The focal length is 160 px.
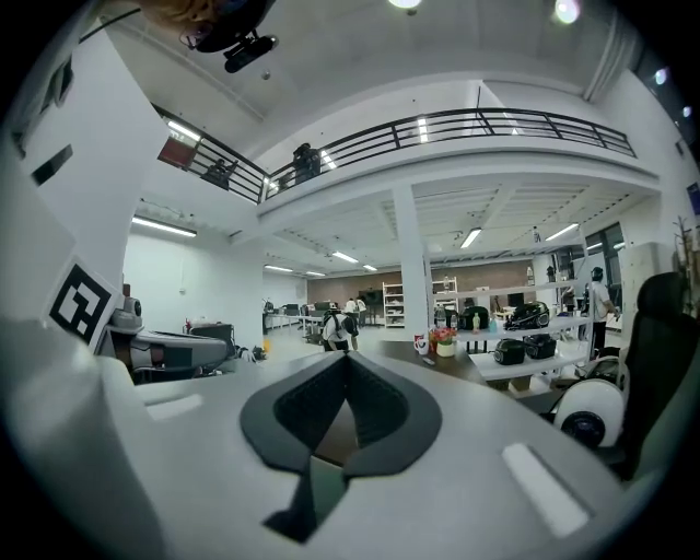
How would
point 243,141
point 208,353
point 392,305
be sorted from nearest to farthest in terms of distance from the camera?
point 208,353
point 243,141
point 392,305

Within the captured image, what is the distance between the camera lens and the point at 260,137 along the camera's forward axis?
2591 millimetres

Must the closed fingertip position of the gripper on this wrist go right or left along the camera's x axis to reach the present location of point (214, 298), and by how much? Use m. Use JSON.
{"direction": "left", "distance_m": 2.613}

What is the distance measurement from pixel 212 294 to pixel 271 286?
260.1 cm

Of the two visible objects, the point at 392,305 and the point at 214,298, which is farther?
the point at 392,305

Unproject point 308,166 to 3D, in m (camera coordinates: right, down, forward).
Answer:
(-0.676, -1.758, 2.310)

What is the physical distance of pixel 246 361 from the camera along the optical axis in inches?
93.88

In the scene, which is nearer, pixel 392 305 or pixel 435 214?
pixel 435 214

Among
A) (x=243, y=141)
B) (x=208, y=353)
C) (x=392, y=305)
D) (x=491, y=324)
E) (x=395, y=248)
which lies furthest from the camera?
(x=392, y=305)

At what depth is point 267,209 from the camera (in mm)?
2207

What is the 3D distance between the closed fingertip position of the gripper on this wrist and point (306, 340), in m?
5.00

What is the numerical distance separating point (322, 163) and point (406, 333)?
8.481 ft

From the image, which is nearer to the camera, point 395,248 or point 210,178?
point 210,178

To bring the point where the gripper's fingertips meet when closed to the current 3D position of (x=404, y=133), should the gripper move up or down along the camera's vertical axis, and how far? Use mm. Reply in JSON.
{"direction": "up", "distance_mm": 1941}

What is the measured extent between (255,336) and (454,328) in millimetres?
3857

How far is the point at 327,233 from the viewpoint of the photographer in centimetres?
326.1

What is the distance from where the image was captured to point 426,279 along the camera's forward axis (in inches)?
56.70

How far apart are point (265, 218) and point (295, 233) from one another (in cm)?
90.2

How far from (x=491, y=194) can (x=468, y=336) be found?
6.593 feet

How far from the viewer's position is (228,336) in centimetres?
243.2

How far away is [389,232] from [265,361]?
3556 millimetres

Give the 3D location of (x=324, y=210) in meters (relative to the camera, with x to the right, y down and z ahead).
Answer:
(-0.335, -0.823, 1.954)

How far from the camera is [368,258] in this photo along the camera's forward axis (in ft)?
17.11

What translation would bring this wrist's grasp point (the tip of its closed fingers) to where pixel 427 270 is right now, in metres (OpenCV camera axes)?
(0.710, -0.108, 1.343)

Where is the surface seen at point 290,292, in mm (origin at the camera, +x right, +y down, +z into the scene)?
(-2142, 560, 5585)

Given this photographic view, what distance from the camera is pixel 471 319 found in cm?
144.0

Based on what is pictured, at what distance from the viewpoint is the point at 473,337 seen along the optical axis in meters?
1.25
